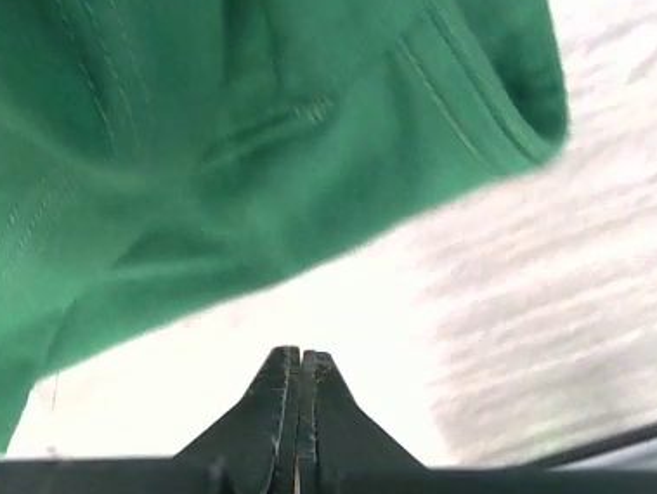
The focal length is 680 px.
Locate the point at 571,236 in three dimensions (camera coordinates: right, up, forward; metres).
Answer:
(0.062, 0.003, 0.175)

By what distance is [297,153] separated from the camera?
0.473 feet

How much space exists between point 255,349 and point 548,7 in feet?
0.358

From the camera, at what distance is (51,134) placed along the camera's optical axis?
5.34 inches

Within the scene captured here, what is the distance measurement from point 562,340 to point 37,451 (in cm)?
16.0

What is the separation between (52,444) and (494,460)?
0.144 meters

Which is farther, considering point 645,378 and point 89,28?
point 645,378

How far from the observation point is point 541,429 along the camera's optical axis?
0.731ft

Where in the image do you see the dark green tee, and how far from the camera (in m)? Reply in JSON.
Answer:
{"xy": [104, 96], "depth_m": 0.133}

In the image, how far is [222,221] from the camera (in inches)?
6.05

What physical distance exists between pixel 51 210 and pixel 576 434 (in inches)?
7.08

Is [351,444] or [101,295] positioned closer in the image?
[351,444]

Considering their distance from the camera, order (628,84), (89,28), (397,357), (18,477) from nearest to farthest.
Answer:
(18,477)
(89,28)
(628,84)
(397,357)

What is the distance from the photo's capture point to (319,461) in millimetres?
84

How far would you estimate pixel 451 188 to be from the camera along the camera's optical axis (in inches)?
5.95

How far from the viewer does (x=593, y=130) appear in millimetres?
158

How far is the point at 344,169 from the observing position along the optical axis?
0.147 metres

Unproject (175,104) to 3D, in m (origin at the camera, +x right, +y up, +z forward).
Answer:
(-0.030, 0.028, 0.136)
